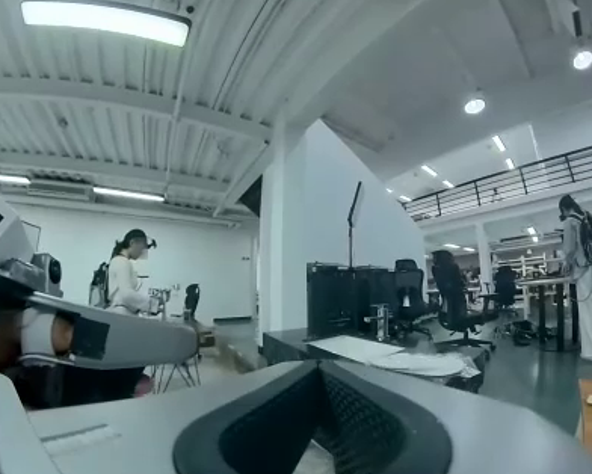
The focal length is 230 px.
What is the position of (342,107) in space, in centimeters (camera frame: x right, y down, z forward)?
(116.3, -344.6, 558.4)

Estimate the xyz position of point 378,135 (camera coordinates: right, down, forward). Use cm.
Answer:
(247.0, -316.8, 646.0)

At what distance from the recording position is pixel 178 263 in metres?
4.25

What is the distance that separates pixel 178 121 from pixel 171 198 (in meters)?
2.40

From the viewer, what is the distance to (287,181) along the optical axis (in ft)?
6.26

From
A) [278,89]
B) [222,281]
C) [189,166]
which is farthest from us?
[222,281]

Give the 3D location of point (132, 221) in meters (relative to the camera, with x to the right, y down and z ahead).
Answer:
(-3.134, -0.331, 3.944)

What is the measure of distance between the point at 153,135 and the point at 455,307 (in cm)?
383.1

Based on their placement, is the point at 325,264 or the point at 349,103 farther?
the point at 349,103

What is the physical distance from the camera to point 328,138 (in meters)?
3.57

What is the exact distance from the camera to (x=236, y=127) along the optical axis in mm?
2214

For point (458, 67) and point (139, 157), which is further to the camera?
point (458, 67)

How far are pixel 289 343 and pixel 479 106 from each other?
6152 mm

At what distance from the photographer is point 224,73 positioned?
5.571ft

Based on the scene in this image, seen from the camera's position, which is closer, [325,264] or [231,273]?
[325,264]

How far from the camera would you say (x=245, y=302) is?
15.586 ft

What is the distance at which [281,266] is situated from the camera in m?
1.74

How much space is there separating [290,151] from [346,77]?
76.9cm

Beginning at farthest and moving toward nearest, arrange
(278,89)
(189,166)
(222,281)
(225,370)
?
(222,281) → (189,166) → (225,370) → (278,89)

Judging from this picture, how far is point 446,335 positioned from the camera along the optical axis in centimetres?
256.7

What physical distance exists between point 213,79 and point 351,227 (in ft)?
5.93

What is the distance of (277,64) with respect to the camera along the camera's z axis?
5.351 feet

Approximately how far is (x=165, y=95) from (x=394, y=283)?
3.27 m
